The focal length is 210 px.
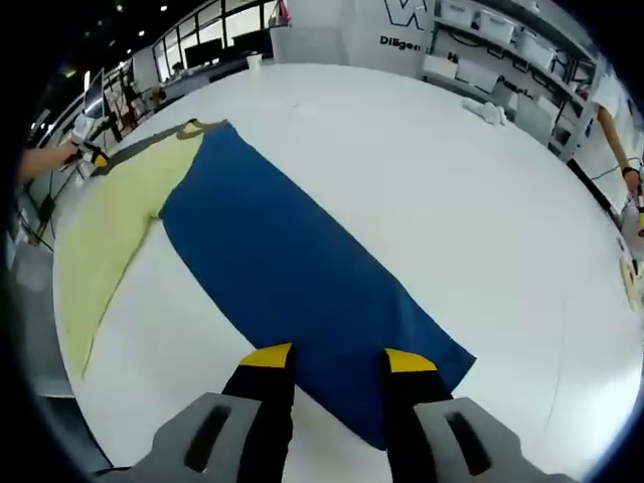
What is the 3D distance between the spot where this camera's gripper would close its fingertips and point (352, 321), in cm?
1.2

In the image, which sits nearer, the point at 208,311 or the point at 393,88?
the point at 208,311

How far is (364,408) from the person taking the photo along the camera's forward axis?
0.338ft

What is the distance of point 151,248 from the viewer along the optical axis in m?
0.161

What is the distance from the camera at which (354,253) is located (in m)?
0.161

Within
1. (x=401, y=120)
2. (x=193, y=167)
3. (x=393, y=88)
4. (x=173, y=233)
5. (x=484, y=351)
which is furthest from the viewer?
(x=393, y=88)

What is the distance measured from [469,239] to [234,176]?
9.86 inches

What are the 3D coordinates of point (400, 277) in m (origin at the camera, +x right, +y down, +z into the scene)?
(0.050, 0.018, 0.153)

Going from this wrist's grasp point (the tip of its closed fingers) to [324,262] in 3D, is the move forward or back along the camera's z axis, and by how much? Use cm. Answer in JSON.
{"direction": "forward", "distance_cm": 2.8}

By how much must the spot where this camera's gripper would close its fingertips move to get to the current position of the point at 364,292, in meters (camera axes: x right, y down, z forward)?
(0.010, -0.028, 0.016)

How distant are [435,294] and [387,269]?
0.042m

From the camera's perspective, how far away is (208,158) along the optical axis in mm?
228

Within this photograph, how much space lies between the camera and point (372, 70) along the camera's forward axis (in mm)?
602

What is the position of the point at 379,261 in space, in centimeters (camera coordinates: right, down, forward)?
(3.5, 0.7, 16.0)

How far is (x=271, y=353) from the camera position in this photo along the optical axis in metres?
0.099

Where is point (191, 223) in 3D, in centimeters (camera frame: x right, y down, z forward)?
(-13.8, -2.8, 17.3)

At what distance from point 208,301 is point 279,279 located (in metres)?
0.059

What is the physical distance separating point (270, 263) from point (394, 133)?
260 millimetres

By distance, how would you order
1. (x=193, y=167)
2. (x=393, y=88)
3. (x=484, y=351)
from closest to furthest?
1. (x=484, y=351)
2. (x=193, y=167)
3. (x=393, y=88)

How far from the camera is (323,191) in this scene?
0.198m

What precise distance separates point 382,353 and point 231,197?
0.621ft

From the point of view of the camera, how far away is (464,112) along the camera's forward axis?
1.328 ft

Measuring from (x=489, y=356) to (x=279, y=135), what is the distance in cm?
34.5

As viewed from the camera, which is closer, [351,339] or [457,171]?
[351,339]

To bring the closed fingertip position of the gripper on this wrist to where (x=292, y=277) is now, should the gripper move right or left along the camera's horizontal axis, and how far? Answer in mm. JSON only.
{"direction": "left", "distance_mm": 41}

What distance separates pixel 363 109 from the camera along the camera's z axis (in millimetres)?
323
